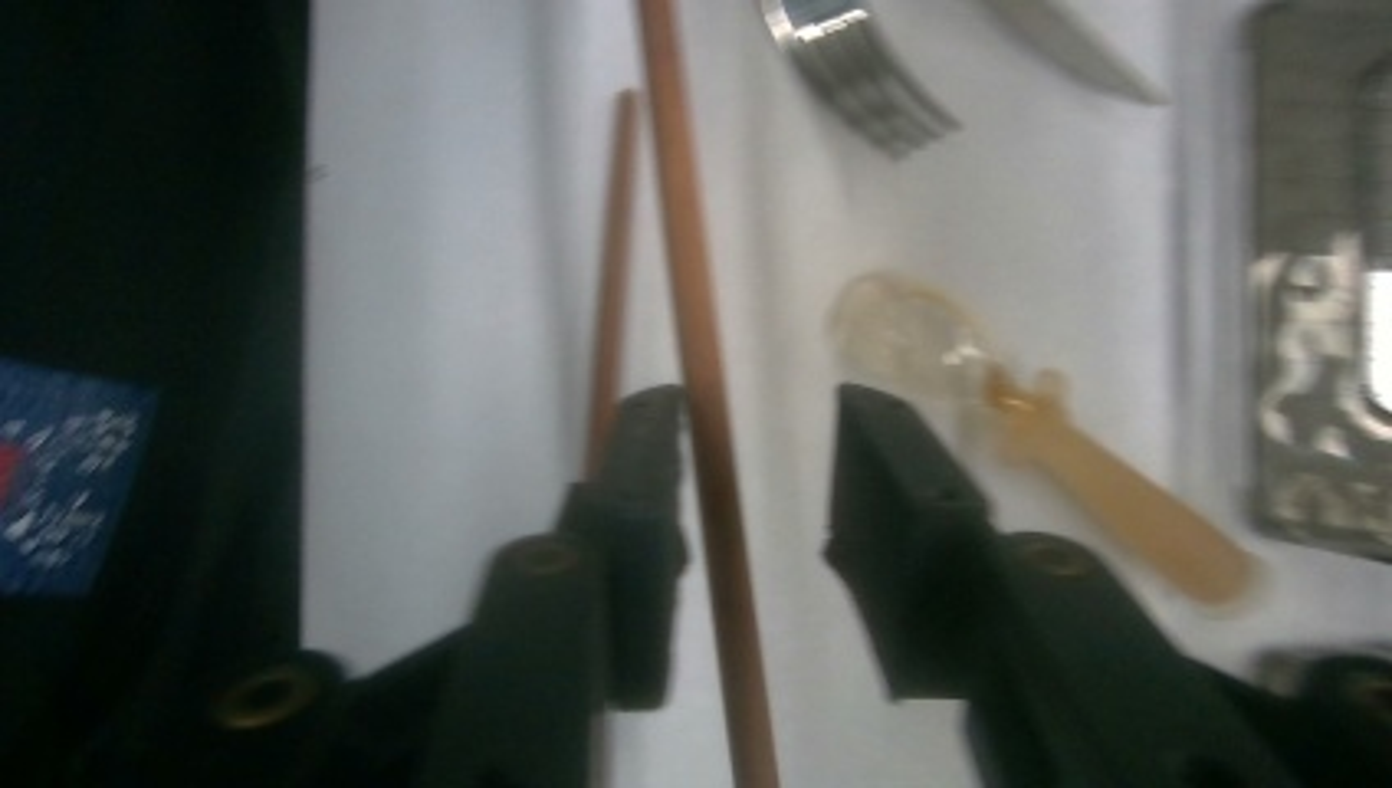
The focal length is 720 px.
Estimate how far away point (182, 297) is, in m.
0.173
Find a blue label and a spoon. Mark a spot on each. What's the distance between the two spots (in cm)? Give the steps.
Blue label: pixel (73, 418), depth ≈ 16.2 cm
Spoon: pixel (907, 333), depth ≈ 17.9 cm
Difference in the image plane ≈ 19.7 cm
Depth difference = 17.9 − 16.2 = 1.7 cm
Distance = √(difference in the image plane² + depth difference²) = √(19.7² + 1.7²) = 19.8 cm
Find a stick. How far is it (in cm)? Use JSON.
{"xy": [612, 310], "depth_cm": 16.6}
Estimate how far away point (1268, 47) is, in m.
0.188
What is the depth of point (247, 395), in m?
0.185
